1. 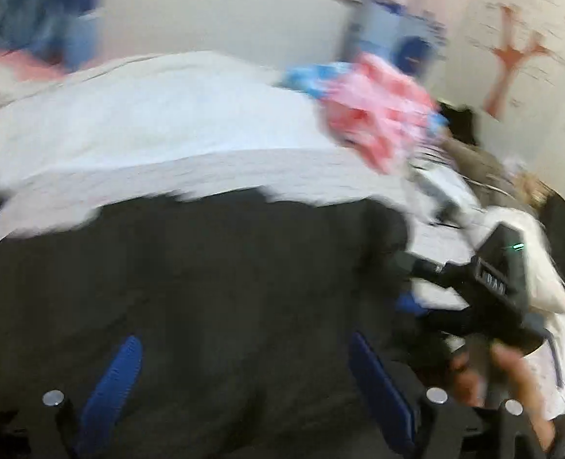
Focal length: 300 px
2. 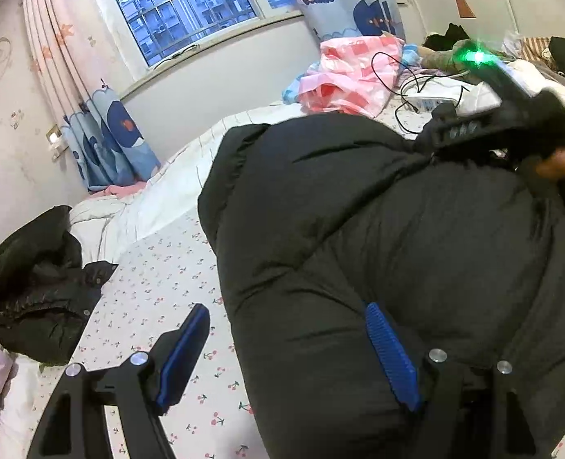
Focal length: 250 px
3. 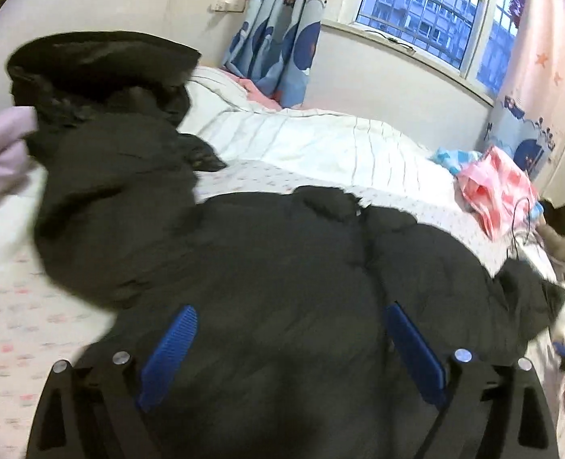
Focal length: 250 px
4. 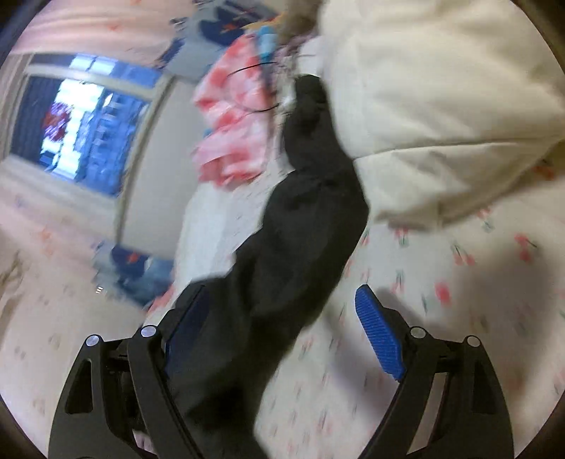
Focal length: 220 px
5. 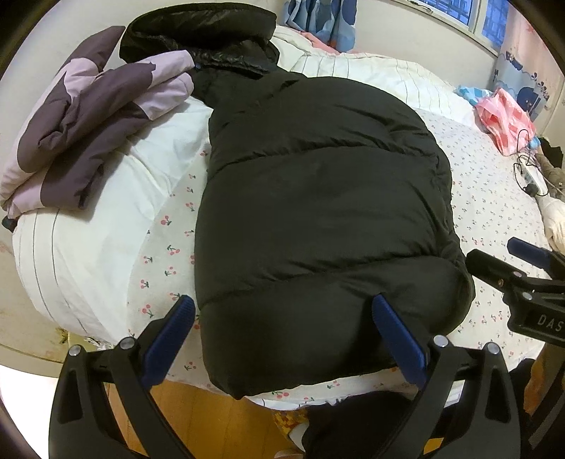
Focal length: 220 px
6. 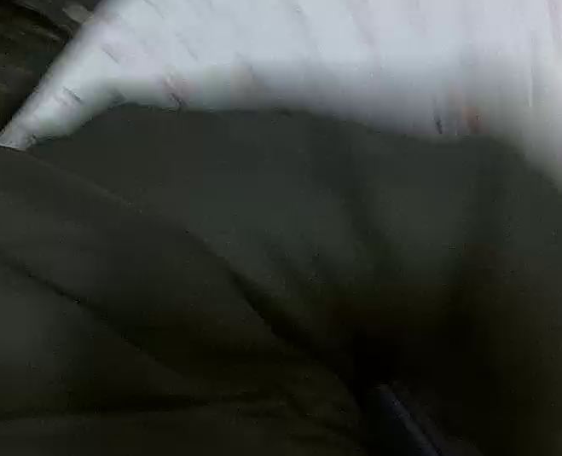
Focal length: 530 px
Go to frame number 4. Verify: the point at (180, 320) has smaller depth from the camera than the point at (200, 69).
yep
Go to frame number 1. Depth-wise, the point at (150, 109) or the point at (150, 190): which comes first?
The point at (150, 190) is nearer.
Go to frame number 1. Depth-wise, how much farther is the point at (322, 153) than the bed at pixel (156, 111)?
About 0.122 m further away.
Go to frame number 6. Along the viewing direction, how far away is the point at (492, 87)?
Depth: 0.183 m.
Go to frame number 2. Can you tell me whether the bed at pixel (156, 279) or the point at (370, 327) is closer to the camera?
Should be the point at (370, 327).
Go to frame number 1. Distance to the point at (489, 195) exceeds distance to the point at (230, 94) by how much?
It's 0.117 m farther away.
